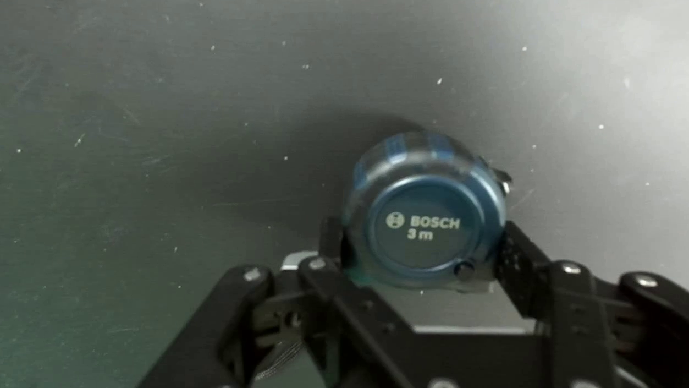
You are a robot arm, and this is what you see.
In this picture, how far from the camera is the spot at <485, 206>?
~14.1 centimetres
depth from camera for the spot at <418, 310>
~20.6 centimetres
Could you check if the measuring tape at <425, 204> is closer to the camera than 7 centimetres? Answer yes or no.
no
